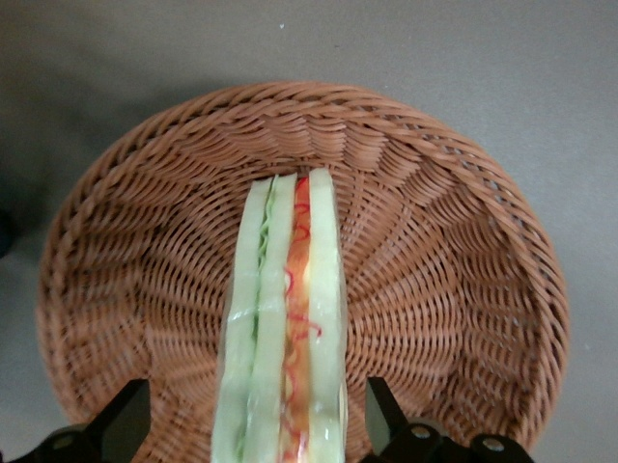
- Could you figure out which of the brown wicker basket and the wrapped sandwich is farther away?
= brown wicker basket
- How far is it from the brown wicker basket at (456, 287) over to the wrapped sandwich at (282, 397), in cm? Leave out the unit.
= 13.4
